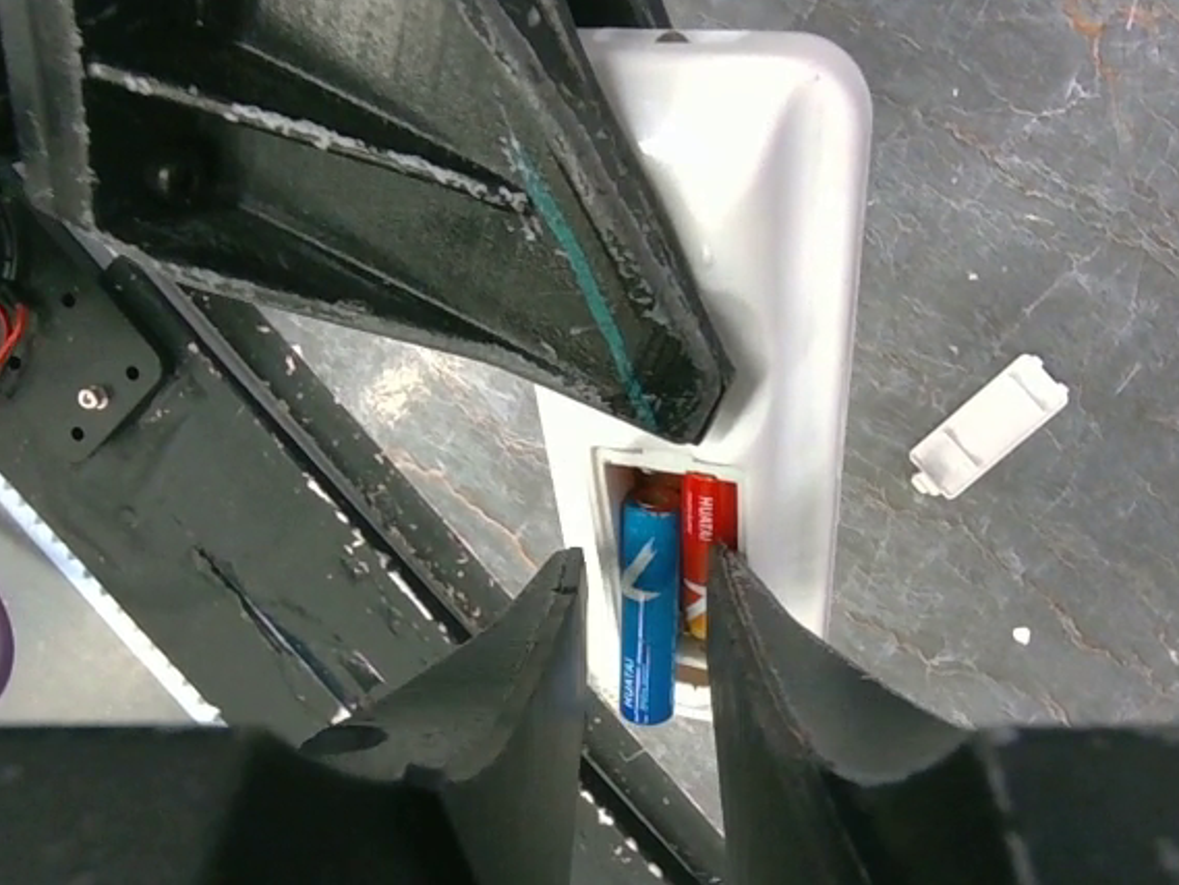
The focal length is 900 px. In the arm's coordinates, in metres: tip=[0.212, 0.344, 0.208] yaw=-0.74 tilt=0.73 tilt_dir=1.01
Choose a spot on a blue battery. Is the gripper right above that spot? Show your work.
Blue battery: pixel (649, 581)
Going straight down, the gripper lands at: (646, 567)
Gap right in the picture ~ 0.001 m
Gap up in the picture ~ -0.002 m
Picture right, in the arm's axes = (cos(yaw), sin(yaw)) = (cos(-0.74), sin(-0.74)) = (0.738, -0.674)
Picture up, in the arm's axes = (-sin(yaw), cos(yaw)) = (0.674, 0.738)
Move = gap right * picture right + gap up * picture up = 0.001 * (0.738, -0.674) + (-0.002) * (0.674, 0.738) = (-0.001, -0.002) m
New position = tip + move = (0.212, 0.344) + (-0.001, -0.002) = (0.211, 0.342) m
Length of the move = sqrt((-0.001)**2 + (-0.002)**2) = 0.002 m
Lined up (within 0.02 m)? 0.002 < 0.02, so yes
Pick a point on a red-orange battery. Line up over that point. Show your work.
Red-orange battery: pixel (711, 494)
Going straight down, the gripper lands at: (646, 567)
Gap right in the picture ~ 0.012 m
Gap up in the picture ~ 0.015 m
Picture right, in the arm's axes = (cos(yaw), sin(yaw)) = (cos(-0.74), sin(-0.74)) = (0.738, -0.674)
Picture up, in the arm's axes = (-sin(yaw), cos(yaw)) = (0.674, 0.738)
Move = gap right * picture right + gap up * picture up = 0.012 * (0.738, -0.674) + 0.015 * (0.674, 0.738) = (0.019, 0.003) m
New position = tip + move = (0.212, 0.344) + (0.019, 0.003) = (0.231, 0.347) m
Length of the move = sqrt(0.019**2 + 0.003**2) = 0.019 m
Lined up before the move (within 0.02 m)? 0.019 < 0.02, so yes
